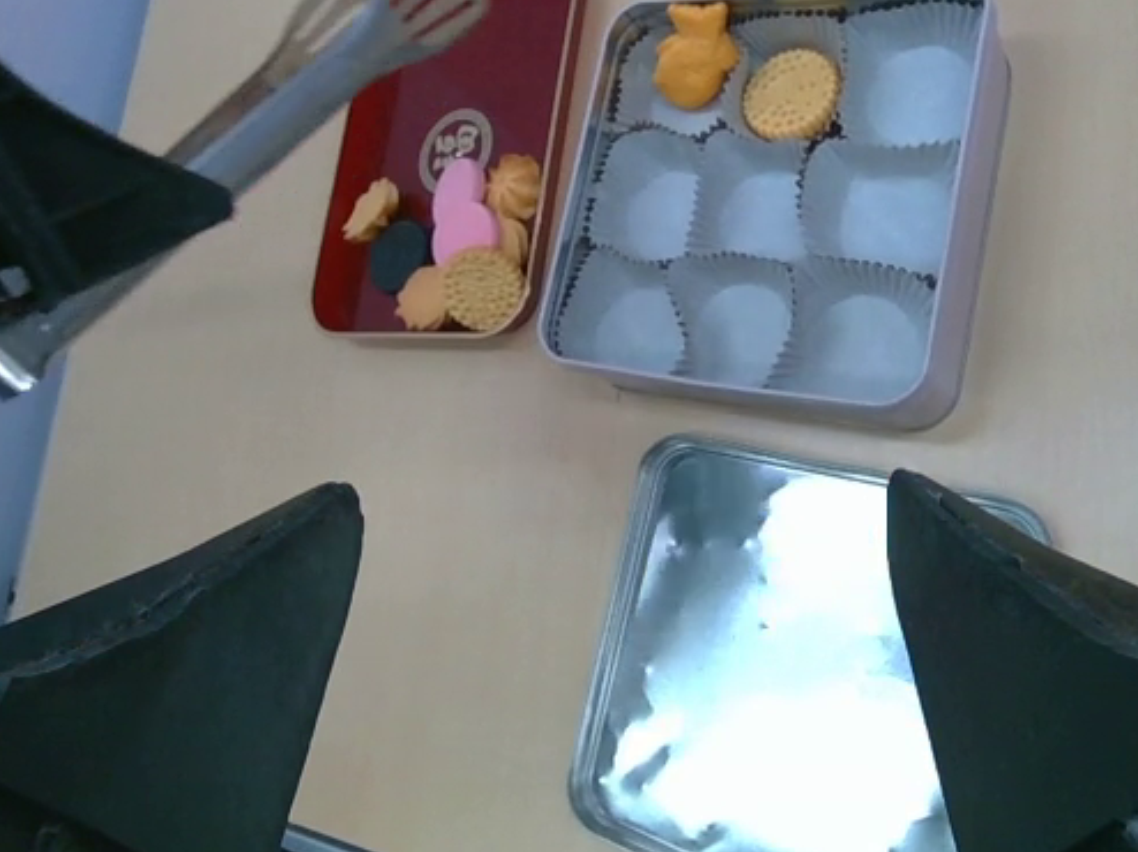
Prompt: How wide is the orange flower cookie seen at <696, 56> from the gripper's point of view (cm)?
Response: 4 cm

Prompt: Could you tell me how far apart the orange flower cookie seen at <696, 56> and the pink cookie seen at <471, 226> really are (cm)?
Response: 15 cm

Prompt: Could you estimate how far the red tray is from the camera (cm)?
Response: 55 cm

